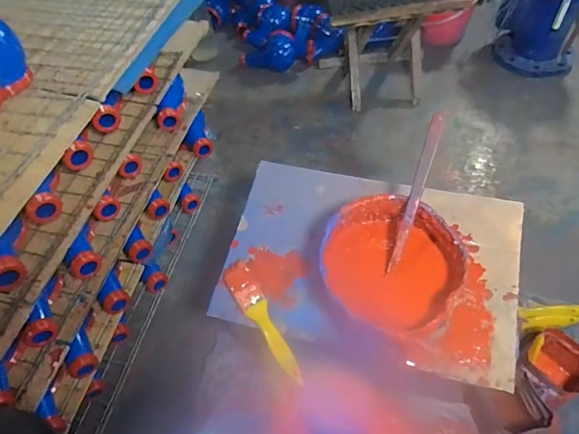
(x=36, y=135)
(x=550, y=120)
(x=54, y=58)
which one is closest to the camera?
(x=36, y=135)

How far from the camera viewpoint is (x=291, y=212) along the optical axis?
0.645 m

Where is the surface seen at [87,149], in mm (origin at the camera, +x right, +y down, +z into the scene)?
(-282, -94, 621)

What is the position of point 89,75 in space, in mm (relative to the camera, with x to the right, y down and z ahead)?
(-282, -199, 627)

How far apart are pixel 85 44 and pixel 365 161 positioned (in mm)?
620

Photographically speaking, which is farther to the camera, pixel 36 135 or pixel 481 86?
pixel 481 86

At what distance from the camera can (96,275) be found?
662mm

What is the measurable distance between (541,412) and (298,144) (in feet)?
2.376

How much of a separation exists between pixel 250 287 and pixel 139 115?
367 mm

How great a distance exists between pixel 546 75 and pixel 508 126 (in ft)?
0.686

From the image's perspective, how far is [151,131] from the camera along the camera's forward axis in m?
0.858

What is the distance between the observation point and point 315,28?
1.260 m

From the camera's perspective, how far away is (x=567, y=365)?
0.693 metres

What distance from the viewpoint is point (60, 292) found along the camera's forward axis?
0.661 m

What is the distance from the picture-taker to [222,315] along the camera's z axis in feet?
1.914

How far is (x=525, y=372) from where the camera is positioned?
658 mm

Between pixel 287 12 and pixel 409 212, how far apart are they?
1.007 metres

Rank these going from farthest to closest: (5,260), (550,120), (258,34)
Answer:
(258,34)
(550,120)
(5,260)

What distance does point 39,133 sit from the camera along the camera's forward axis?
0.565 metres

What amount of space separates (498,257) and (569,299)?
1.167 feet

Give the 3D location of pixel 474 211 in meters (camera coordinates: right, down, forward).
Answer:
(0.251, -0.007, 0.604)

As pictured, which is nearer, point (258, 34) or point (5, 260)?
point (5, 260)

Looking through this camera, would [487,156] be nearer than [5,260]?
No
